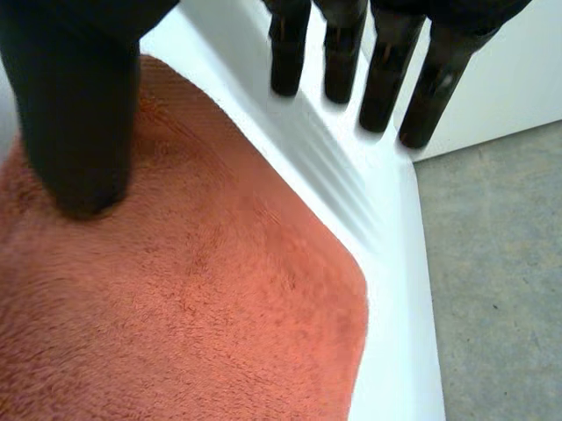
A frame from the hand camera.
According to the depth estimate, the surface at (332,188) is 347 mm from the camera.
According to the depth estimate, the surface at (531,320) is 537 mm from the camera.
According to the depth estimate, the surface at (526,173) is 667 mm from the camera.
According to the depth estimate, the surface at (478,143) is 744 mm from the camera.
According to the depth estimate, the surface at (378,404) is 319 mm from the camera.
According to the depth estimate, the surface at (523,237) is 608 mm from the camera.
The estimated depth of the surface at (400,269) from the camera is 495 mm.
